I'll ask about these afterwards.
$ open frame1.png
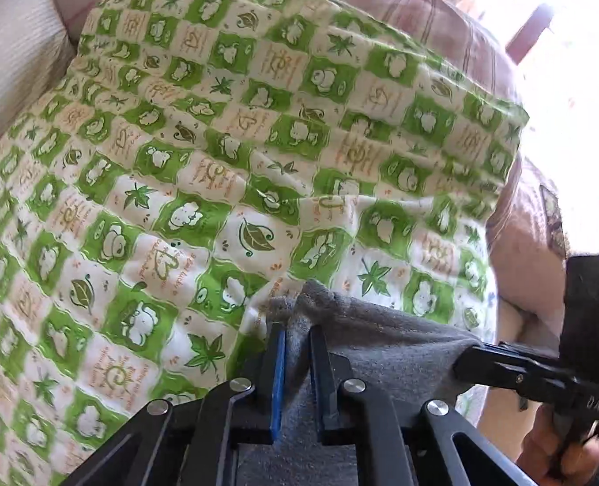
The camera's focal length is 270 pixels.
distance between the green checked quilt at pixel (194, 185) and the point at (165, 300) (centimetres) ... 9.6
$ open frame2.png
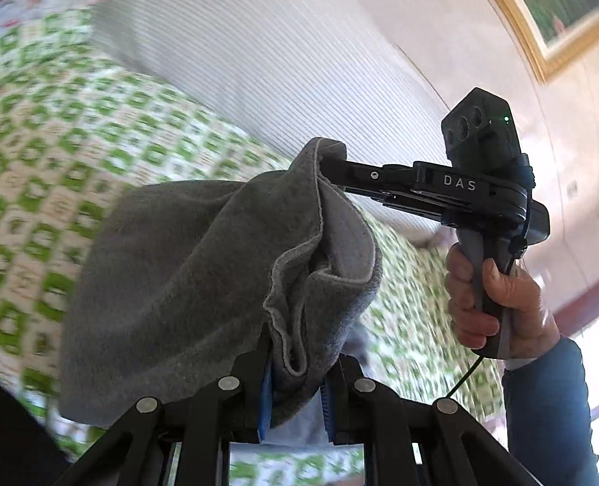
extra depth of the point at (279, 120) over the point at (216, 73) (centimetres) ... 9.7
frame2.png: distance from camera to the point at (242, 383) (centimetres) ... 7.3
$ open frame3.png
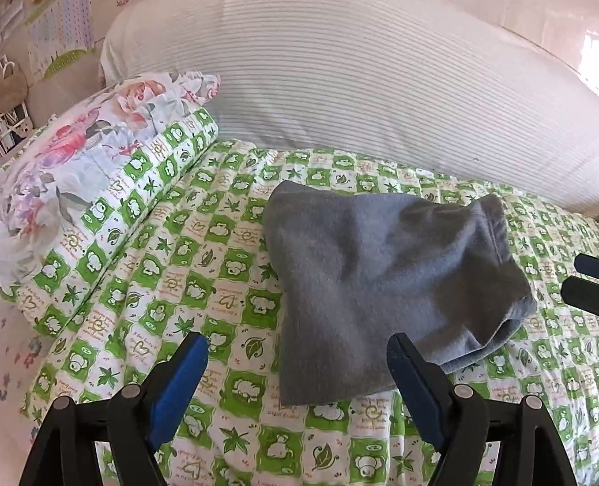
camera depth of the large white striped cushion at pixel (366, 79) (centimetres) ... 42.4
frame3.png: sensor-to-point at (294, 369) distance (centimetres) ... 19.9
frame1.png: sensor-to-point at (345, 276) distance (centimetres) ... 19.4
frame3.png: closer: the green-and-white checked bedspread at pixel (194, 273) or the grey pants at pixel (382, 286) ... grey pants
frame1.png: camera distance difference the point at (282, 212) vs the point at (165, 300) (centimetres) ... 4.3
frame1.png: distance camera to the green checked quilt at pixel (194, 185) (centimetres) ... 20.7
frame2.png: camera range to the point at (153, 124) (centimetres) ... 32.4
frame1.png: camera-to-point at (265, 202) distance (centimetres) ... 21.2
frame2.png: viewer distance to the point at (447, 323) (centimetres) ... 66.2
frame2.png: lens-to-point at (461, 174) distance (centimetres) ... 13.8
